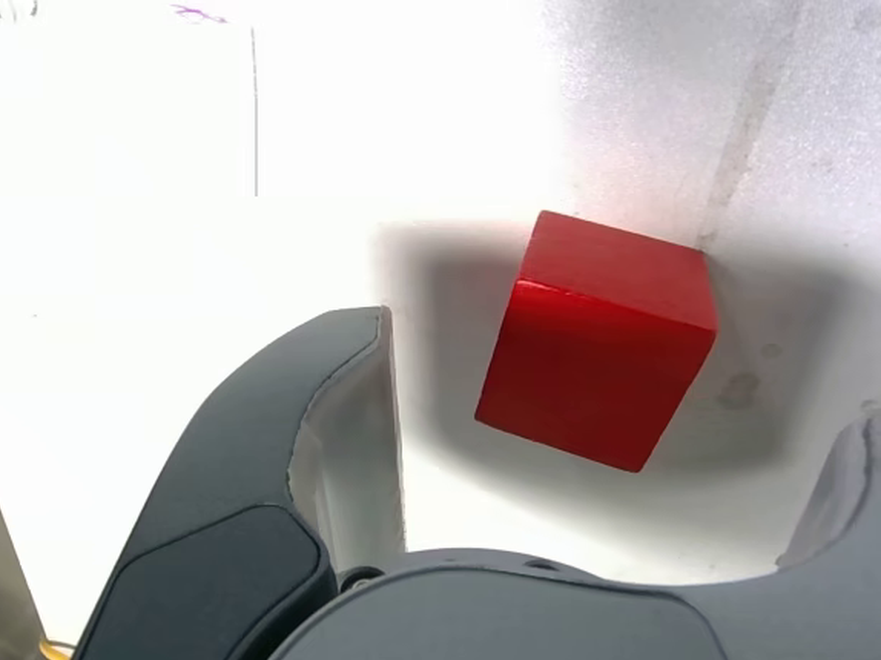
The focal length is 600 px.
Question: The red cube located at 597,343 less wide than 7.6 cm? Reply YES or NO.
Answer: YES

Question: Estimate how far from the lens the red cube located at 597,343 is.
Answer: I'd estimate 4.8 in.

